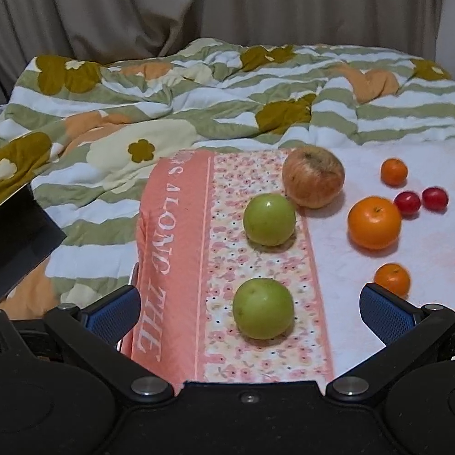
A grasp on the green apple at pixel column 262, row 303 requires a jaw opening of about 5.0 centimetres.
The distance from the camera to the green apple at pixel column 262, row 303 comes out to 26.7 centimetres.
